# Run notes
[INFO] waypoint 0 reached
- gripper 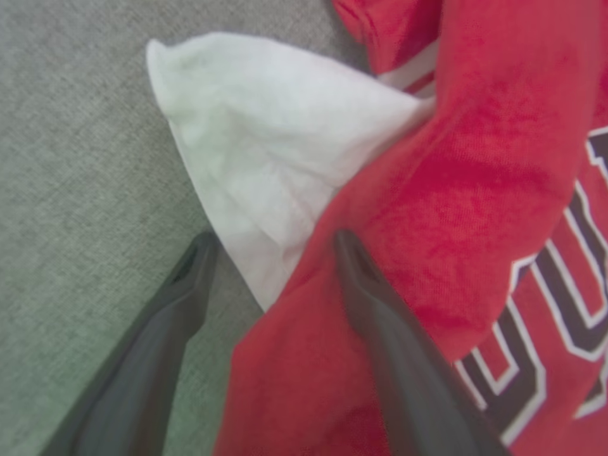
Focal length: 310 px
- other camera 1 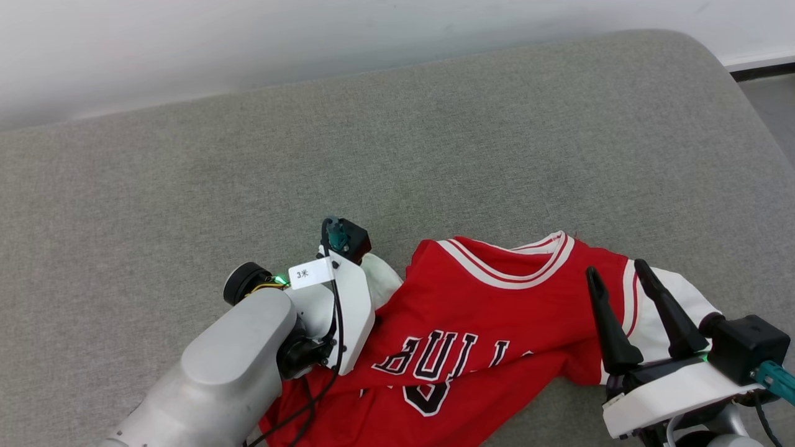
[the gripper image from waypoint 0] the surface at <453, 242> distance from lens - 3.6 inches
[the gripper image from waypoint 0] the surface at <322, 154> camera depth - 3.6 inches
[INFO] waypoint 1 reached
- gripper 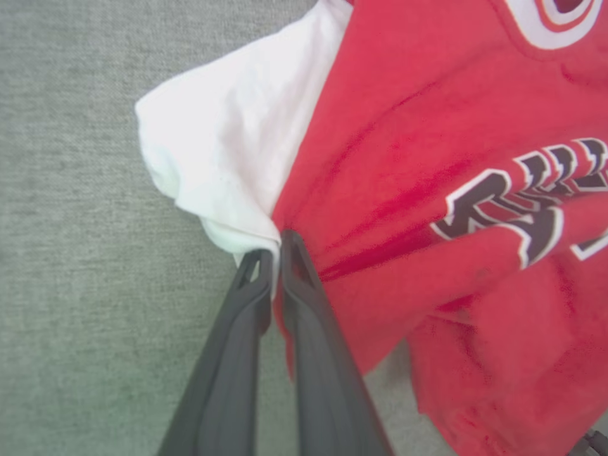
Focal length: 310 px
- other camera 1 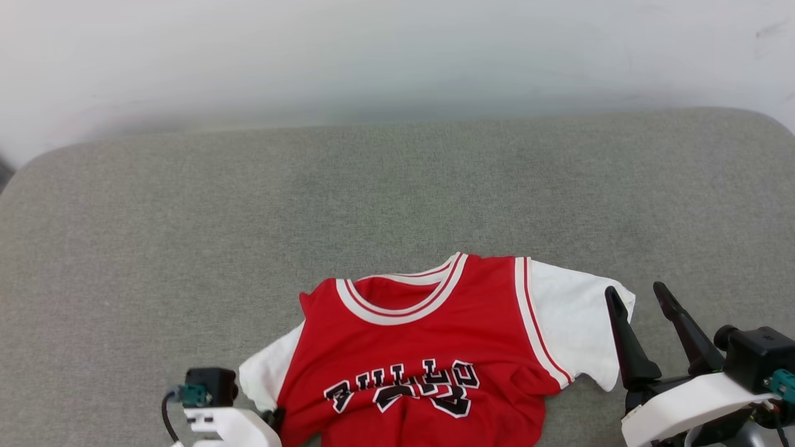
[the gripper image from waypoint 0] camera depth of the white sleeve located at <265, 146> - 3.5 inches
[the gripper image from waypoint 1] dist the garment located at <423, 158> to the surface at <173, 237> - 3.9 inches
